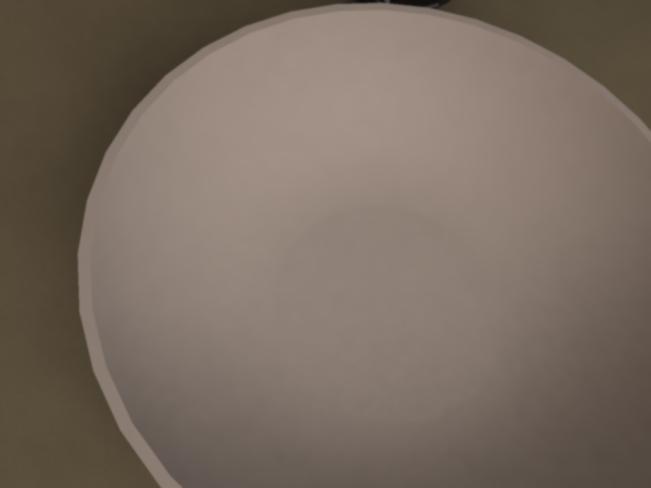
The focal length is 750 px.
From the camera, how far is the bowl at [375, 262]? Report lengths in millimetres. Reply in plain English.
The bowl at [375, 262] appears at a camera distance of 244 mm.
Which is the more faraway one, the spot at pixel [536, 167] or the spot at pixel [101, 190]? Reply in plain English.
Measured from the camera, the farther of the spot at pixel [536, 167] and the spot at pixel [101, 190] is the spot at pixel [536, 167].
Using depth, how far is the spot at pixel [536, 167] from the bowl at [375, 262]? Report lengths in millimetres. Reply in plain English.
The distance from the spot at pixel [536, 167] to the bowl at [375, 262] is 64 mm.
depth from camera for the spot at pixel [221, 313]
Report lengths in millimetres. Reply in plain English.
The distance from the camera to the spot at pixel [221, 313] is 225 mm.
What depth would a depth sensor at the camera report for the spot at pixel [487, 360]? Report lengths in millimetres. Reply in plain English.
The spot at pixel [487, 360] appears at a camera distance of 233 mm.
